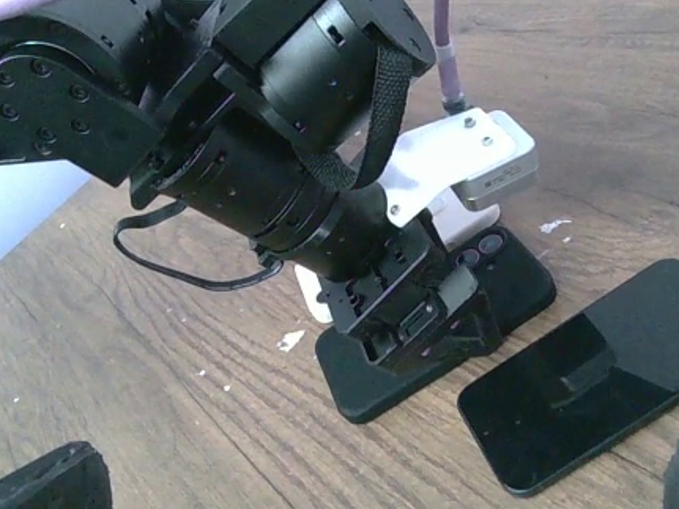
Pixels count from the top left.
the spot at (232,336) vs the spot at (3,251) nearer	the spot at (232,336)
estimated depth of the spot at (304,287)	45.7 cm
depth difference (the spot at (531,142) farther than the spot at (238,10))	7.3 cm
camera distance difference the spot at (322,503) vs the spot at (358,7)	13.4 cm
3D distance between the spot at (232,336) and the spot at (238,10)	30.4 cm
